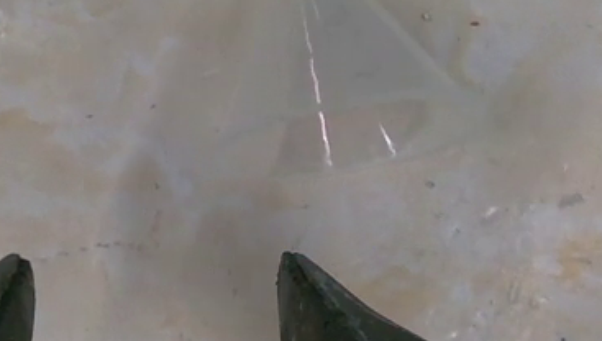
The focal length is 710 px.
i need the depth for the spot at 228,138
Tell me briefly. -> 19.3 cm from the camera.
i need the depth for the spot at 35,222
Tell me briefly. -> 19.5 cm from the camera.
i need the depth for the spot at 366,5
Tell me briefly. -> 19.0 cm from the camera.
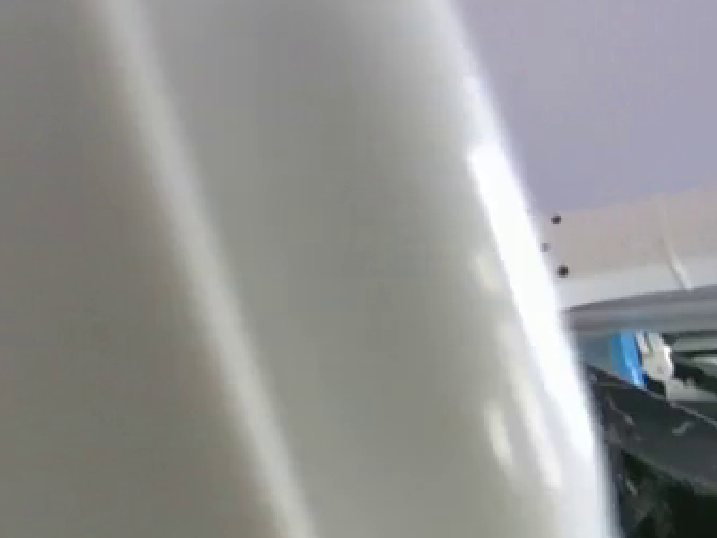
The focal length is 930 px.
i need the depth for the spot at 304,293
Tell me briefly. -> 6.6 cm from the camera.
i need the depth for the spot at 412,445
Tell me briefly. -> 6.9 cm from the camera.
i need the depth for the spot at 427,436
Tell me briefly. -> 6.9 cm from the camera.
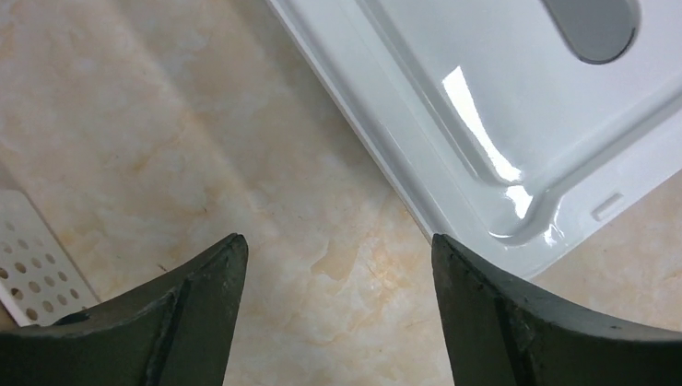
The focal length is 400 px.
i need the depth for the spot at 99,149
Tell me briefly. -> 29.9 cm from the camera.
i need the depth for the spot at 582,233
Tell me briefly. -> 17.2 cm from the camera.
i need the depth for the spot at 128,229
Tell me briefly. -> 30.3 cm from the camera.
